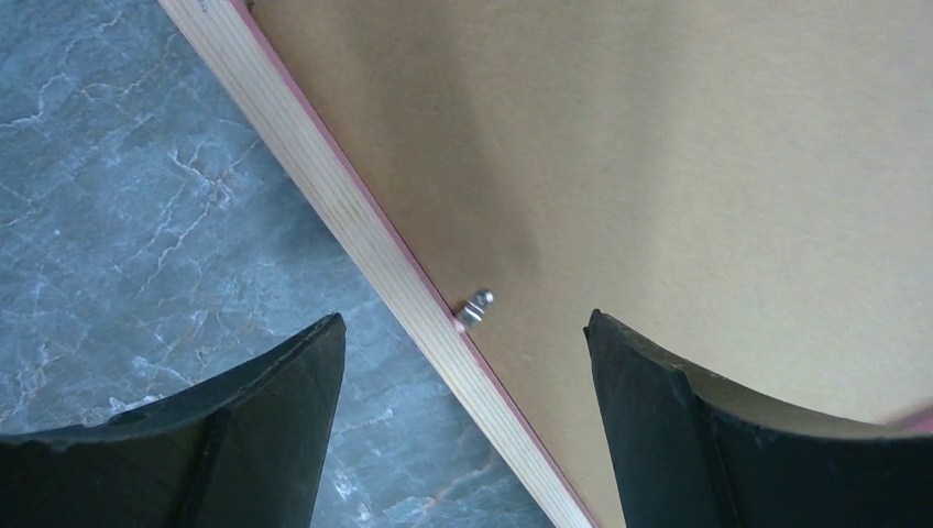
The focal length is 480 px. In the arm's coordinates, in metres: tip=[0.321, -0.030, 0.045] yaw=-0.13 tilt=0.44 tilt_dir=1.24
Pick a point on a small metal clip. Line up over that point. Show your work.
Small metal clip: at (474, 308)
Where the gripper would land: (459, 274)
Gap right in the picture ≈ 0.006 m
Gap up in the picture ≈ -0.012 m
Picture right, in the arm's axes = (cos(yaw), sin(yaw)) = (cos(-0.13), sin(-0.13)) = (0.992, -0.130)
Picture up, in the arm's axes = (-sin(yaw), cos(yaw)) = (0.130, 0.992)
Move = gap right * picture right + gap up * picture up = 0.006 * (0.992, -0.130) + (-0.012) * (0.130, 0.992) = (0.004, -0.013) m
Target = tip + move = (0.321, -0.030) + (0.004, -0.013) = (0.325, -0.043) m
Length of the move = sqrt(0.004^2 + (-0.013)^2) = 0.014 m
Lined up to begin with (within 0.02 m)? 0.014 < 0.02, so yes
